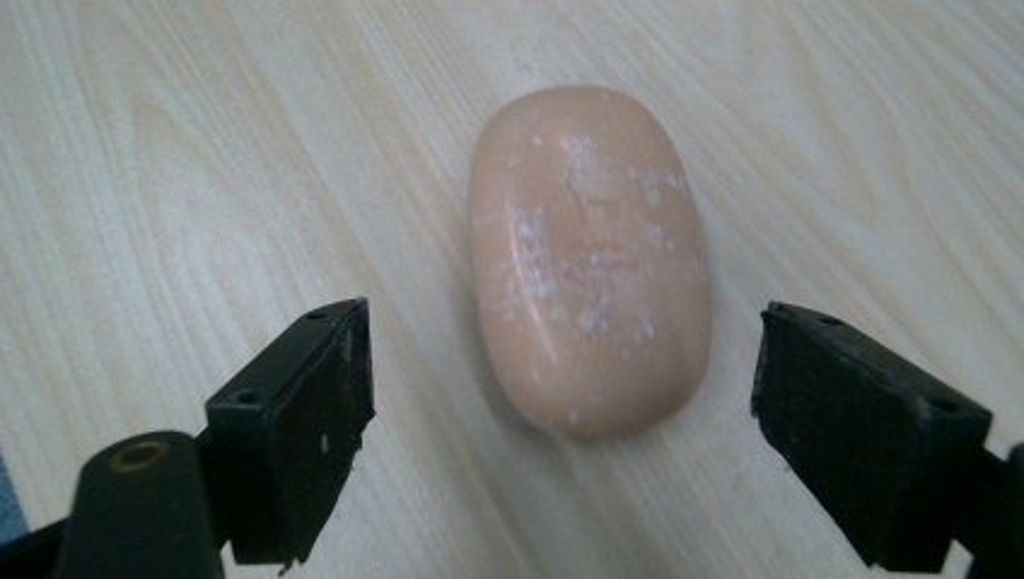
Q: how big is the soap lengthwise
A: 89 millimetres.
Q: check: width of the soap < 30 millimetres? Write 1 for yes and 0 for no.
A: 0
Q: What's the camera's distance to the soap?
A: 124 millimetres.
